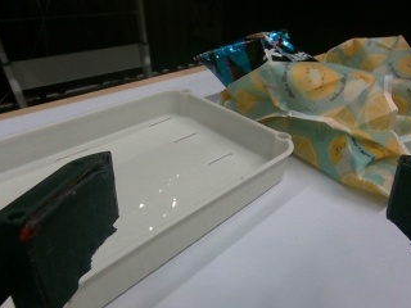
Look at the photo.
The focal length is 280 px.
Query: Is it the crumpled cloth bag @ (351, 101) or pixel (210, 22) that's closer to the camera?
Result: Should be the crumpled cloth bag @ (351, 101).
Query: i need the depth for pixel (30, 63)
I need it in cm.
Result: Looks like 152.6 cm.
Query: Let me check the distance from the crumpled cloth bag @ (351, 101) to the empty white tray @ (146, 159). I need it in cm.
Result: I get 22.2 cm.
